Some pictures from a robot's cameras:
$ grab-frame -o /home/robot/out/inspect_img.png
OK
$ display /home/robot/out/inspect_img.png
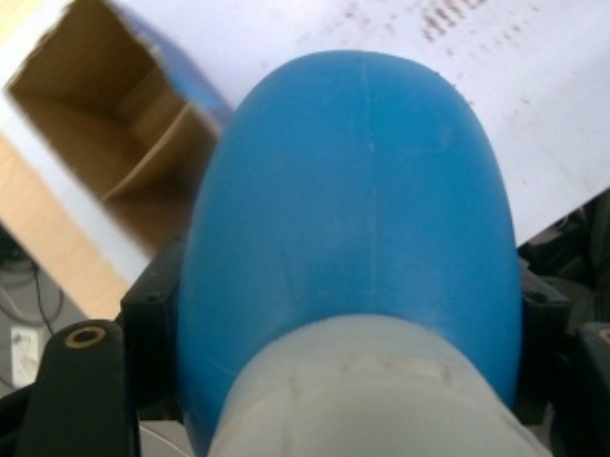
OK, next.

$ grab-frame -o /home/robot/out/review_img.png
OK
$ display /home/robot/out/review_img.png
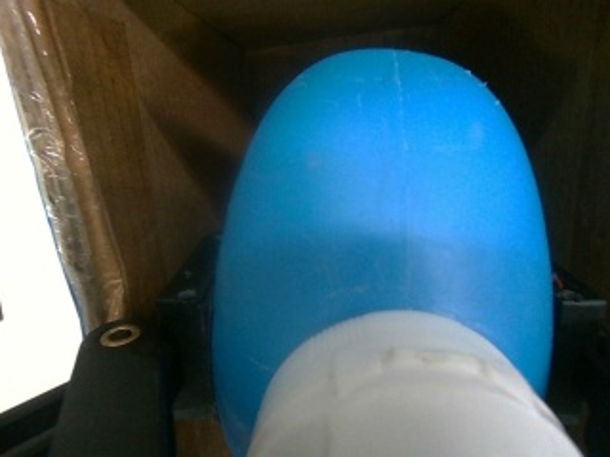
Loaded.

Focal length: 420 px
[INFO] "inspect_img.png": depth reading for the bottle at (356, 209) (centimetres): 6.9
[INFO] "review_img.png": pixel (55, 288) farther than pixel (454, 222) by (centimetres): 20.1
